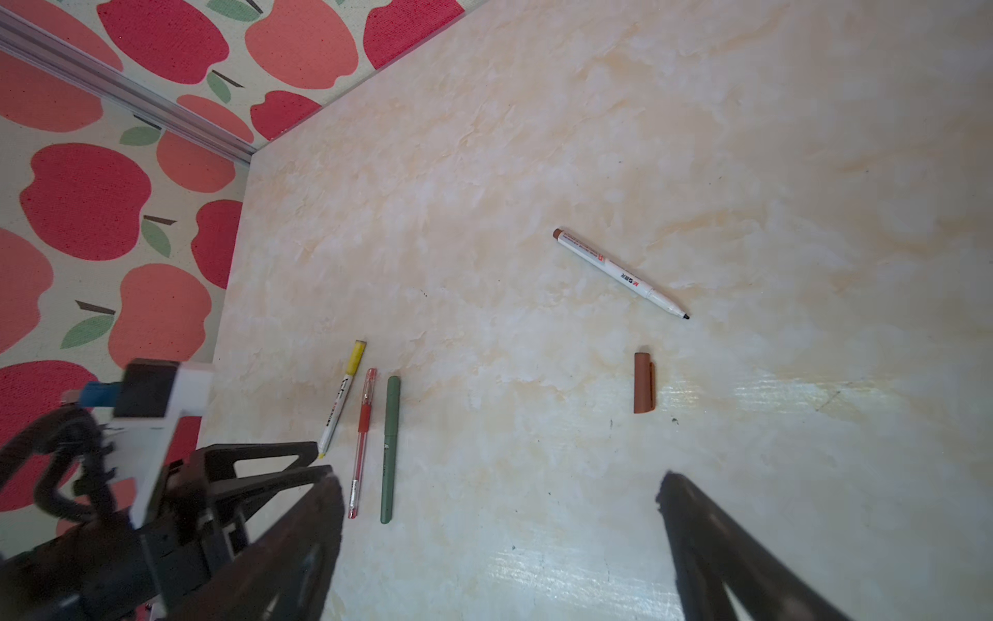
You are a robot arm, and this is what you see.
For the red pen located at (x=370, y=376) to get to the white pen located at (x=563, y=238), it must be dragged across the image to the right.
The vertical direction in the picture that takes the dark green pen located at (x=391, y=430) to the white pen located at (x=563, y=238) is up.
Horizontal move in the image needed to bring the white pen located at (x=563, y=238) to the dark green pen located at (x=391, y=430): left.
